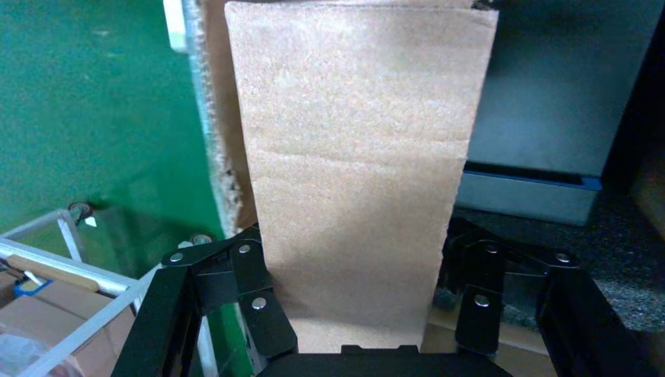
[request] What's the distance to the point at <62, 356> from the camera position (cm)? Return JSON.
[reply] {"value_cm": 71.2}
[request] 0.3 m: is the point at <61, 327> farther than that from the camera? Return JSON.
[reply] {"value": true}
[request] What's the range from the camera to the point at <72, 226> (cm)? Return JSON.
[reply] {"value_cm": 107.7}
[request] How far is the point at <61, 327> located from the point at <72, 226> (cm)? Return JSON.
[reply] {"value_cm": 42.3}
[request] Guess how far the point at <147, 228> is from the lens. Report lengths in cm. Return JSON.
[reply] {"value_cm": 104.2}
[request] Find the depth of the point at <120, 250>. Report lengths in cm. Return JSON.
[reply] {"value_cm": 115.1}
